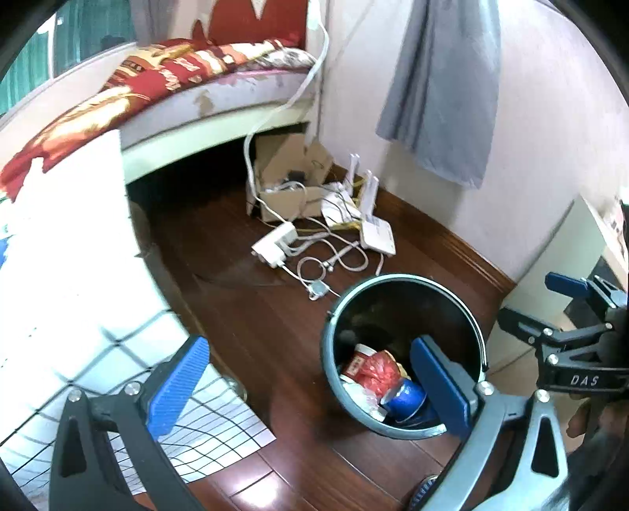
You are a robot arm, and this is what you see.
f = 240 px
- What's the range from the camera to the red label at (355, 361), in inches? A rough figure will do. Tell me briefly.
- The z-distance from the camera to the red label at (355, 361) is 17 in.
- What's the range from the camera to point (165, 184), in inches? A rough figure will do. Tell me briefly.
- The z-distance from the camera to point (165, 184) is 38 in.
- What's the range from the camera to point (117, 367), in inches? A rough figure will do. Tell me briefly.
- The z-distance from the camera to point (117, 367) is 4 in.
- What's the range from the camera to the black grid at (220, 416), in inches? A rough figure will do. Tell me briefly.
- The z-distance from the camera to the black grid at (220, 416) is 10 in.
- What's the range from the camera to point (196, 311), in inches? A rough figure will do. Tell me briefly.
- The z-distance from the camera to point (196, 311) is 22 in.
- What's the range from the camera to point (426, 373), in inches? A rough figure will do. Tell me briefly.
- The z-distance from the camera to point (426, 373) is 3 in.
